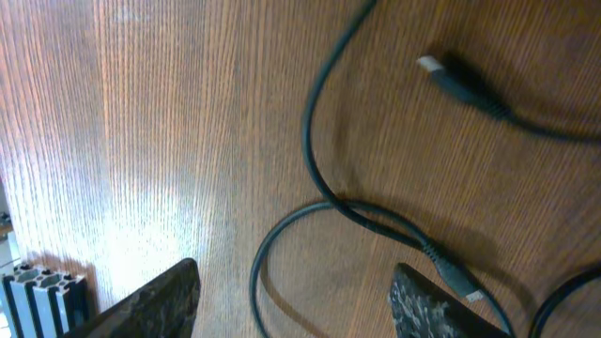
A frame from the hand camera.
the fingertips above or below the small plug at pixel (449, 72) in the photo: Below.
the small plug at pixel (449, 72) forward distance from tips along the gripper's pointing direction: 91 mm.
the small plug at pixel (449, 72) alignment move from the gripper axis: 77 mm to the right, then 48 mm up.
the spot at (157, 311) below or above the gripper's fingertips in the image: Below.
